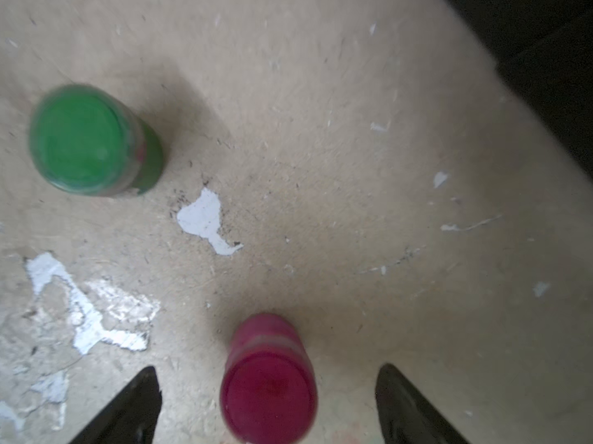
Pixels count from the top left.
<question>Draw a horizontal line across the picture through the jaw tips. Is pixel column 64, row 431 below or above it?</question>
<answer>Pixel column 64, row 431 appears below the jaw tips in the picture.</answer>
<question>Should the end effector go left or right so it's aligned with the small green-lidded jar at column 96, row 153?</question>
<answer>The side of the gripper that the small green-lidded jar at column 96, row 153 is on is the left.</answer>
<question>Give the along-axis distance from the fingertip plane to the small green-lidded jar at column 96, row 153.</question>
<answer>Along the tool axis, the small green-lidded jar at column 96, row 153 sits beyond the tool tip by 0.03 m.</answer>
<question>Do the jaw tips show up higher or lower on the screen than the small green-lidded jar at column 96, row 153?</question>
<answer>In the picture, the jaw tips appear lower than the small green-lidded jar at column 96, row 153.</answer>
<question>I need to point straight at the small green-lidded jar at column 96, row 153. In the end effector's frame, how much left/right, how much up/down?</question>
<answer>The alignment correction needed for the small green-lidded jar at column 96, row 153 in the tool frame is 0.06 m to the left and 0.07 m up.</answer>
